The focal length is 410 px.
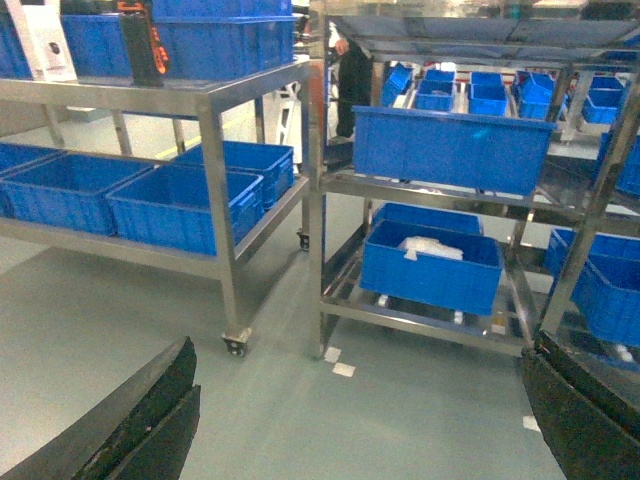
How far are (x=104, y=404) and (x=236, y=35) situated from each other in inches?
50.43

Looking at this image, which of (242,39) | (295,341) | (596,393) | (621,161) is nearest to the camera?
(596,393)

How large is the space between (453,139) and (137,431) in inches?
39.80

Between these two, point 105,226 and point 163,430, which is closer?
point 163,430

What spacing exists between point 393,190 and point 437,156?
0.14m

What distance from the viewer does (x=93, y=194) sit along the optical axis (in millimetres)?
1300

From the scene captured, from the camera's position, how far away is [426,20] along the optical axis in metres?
0.86

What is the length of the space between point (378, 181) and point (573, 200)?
503 millimetres

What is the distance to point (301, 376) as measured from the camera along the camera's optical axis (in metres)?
1.36

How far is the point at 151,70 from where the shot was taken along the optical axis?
1078mm

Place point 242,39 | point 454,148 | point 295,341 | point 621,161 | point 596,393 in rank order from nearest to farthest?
point 596,393 → point 621,161 → point 454,148 → point 242,39 → point 295,341

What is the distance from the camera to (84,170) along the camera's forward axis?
1.68 m

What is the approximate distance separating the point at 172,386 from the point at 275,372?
1.35 meters

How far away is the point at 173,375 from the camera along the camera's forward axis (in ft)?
0.28

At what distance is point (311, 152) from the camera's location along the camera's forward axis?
3.407 feet

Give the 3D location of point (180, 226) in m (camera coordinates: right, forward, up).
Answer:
(-0.466, 1.262, 0.073)

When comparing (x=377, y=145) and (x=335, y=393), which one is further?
(x=335, y=393)

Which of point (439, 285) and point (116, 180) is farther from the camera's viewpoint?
point (116, 180)

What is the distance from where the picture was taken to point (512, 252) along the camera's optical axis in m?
1.69

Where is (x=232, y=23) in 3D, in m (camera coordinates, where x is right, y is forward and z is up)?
(-0.276, 1.138, 0.641)

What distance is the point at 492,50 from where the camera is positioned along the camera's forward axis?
1123 mm

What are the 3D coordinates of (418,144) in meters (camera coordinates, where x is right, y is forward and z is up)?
(0.220, 1.011, 0.263)

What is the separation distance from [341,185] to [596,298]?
2.653 ft
